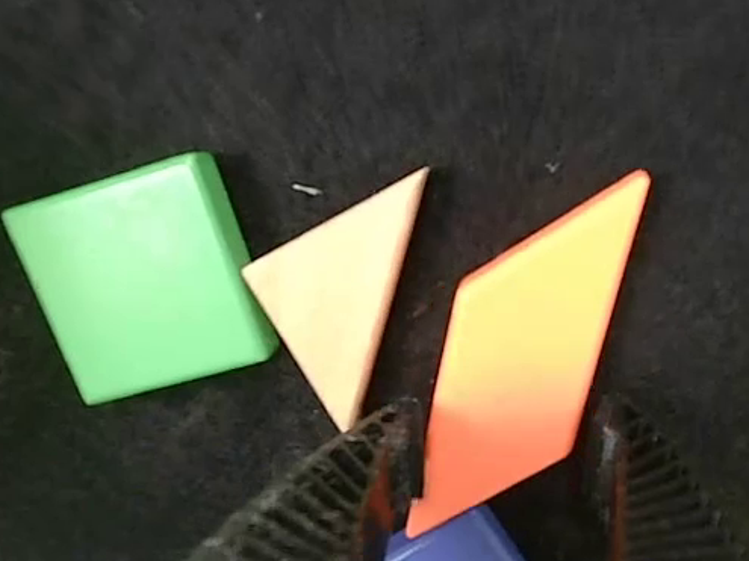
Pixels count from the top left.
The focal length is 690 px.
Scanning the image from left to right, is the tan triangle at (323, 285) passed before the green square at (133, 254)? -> no
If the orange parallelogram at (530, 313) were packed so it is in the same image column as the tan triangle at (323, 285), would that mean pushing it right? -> no
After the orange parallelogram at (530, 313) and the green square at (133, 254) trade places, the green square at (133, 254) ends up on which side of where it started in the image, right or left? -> right
